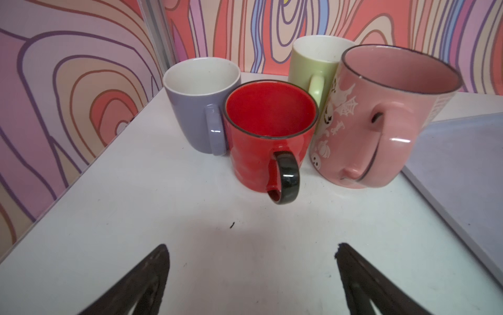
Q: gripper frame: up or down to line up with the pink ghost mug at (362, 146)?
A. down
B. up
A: B. up
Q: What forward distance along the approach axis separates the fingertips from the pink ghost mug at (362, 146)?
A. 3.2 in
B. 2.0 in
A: A. 3.2 in
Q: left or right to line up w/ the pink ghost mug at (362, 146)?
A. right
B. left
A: A. right
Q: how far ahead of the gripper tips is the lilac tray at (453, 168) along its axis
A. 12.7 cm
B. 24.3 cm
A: A. 12.7 cm
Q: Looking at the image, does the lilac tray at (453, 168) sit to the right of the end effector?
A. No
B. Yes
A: B. Yes
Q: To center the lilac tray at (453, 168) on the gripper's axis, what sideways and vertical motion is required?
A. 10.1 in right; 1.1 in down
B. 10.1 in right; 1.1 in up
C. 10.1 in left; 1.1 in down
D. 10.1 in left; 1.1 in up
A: A. 10.1 in right; 1.1 in down
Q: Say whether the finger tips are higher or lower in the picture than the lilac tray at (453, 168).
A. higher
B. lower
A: B. lower
